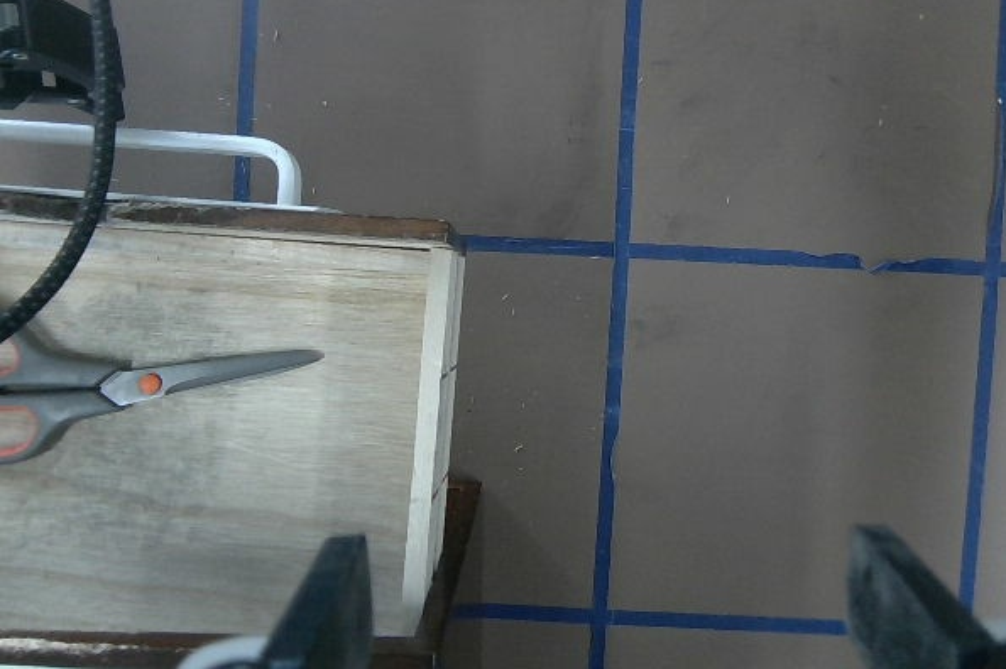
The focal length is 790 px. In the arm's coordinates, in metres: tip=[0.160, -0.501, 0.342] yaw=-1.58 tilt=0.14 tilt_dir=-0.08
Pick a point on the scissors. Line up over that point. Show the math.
Scissors: at (51, 391)
Spot straight below the gripper: (564, 372)
Offset right in the picture ≈ -0.247 m
Offset up in the picture ≈ 0.011 m (measured in the arm's xy plane; from this camera angle, the point appears below the landing spot)
Picture right, in the arm's axes = (cos(yaw), sin(yaw)) = (cos(-1.58), sin(-1.58)) = (-0.009, -1.000)
Picture up, in the arm's axes = (-sin(yaw), cos(yaw)) = (1.000, -0.009)
Move = offset right × picture right + offset up × picture up = -0.247 × (-0.009, -1.000) + 0.011 × (1.000, -0.009) = (0.013, 0.247) m
Goal = tip + move = (0.160, -0.501) + (0.013, 0.247) = (0.173, -0.254) m
Length of the move = √(0.013² + 0.247²) = 0.247 m
Lined up to begin with (within 0.02 m)? 0.247 ≥ 0.02, so no
